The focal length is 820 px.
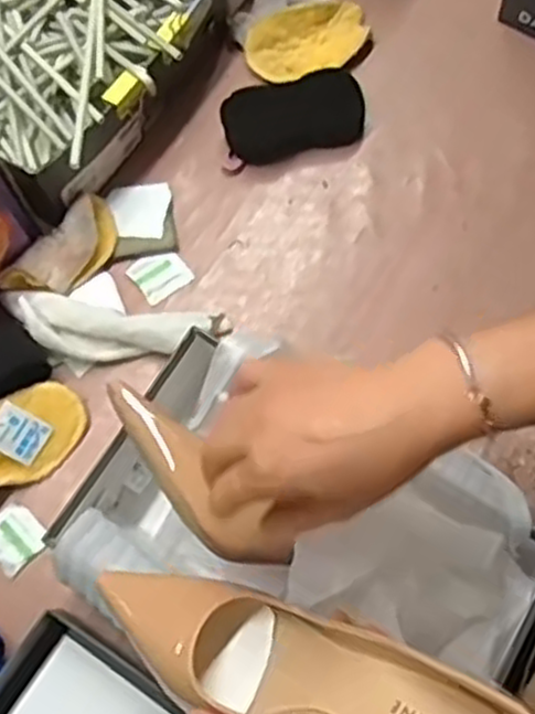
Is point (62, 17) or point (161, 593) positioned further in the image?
point (62, 17)

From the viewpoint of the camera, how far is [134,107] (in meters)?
0.664

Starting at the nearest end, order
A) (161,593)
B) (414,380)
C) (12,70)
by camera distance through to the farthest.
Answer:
(414,380) < (161,593) < (12,70)

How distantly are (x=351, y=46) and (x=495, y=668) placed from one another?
538 mm

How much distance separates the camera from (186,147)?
0.740m

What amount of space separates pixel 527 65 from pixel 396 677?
58.3 cm

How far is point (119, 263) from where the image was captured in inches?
27.82

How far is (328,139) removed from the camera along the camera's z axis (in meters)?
0.734

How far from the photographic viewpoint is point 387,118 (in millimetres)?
741

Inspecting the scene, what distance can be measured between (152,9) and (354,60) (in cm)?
19.2

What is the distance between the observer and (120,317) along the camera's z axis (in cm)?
67.2

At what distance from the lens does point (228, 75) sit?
2.493 feet

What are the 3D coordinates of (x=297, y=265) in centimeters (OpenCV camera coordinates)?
(2.6, -8.0, 70.5)

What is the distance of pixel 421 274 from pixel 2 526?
387mm

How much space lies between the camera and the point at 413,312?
678 mm

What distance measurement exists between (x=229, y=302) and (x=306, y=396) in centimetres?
31.2

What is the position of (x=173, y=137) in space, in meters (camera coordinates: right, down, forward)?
(-0.083, -0.199, 0.734)

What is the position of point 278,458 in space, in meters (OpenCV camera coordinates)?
(0.006, 0.047, 0.391)

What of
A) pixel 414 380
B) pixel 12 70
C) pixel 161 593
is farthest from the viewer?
pixel 12 70

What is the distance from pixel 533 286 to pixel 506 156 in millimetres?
132

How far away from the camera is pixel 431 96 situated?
0.745 m
